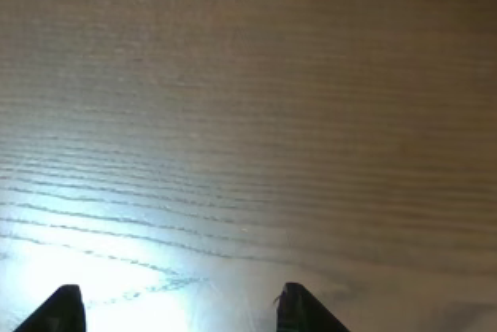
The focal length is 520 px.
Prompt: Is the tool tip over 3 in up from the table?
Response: yes

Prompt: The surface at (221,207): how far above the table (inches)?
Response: 0.0 in

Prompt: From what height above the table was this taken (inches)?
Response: 10.3 in

